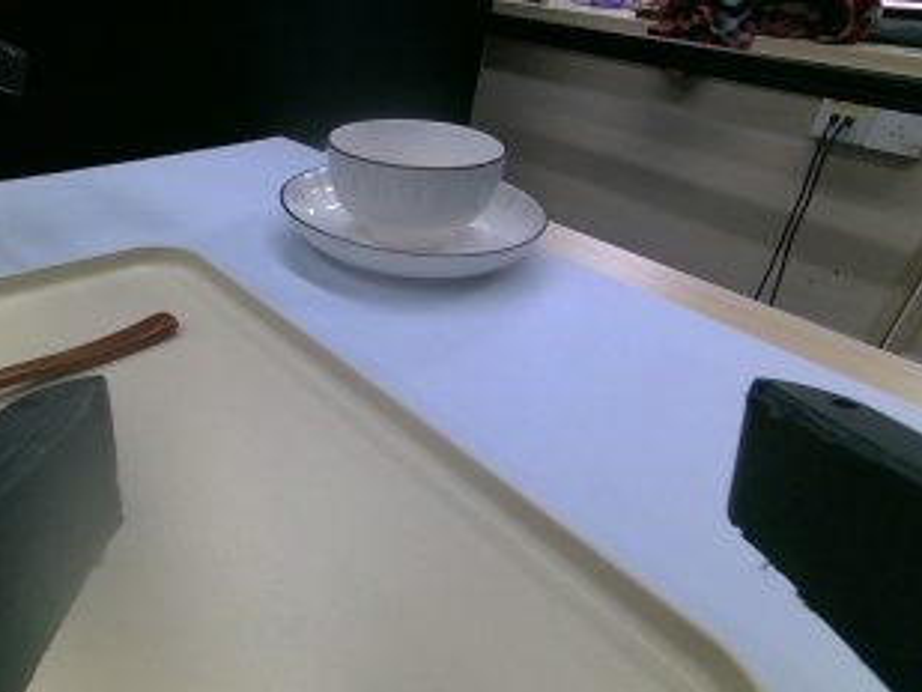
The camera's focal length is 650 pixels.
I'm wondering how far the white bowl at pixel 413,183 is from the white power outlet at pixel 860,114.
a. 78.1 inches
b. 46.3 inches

b

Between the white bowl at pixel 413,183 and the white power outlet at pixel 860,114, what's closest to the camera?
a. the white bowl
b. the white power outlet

a

